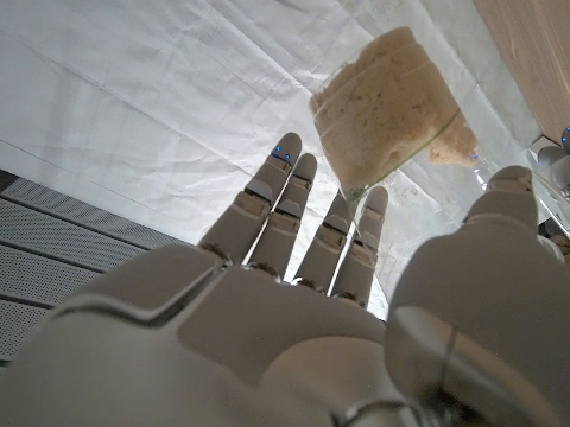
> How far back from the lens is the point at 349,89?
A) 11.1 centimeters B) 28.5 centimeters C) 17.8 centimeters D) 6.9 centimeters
A
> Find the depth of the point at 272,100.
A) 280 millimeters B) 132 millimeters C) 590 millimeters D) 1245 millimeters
C
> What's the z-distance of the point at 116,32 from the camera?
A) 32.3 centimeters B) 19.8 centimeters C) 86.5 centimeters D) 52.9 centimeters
D
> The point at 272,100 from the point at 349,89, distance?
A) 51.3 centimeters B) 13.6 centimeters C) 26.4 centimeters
A
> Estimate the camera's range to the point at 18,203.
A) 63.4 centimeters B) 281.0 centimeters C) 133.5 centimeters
C
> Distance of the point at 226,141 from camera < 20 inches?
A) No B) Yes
A
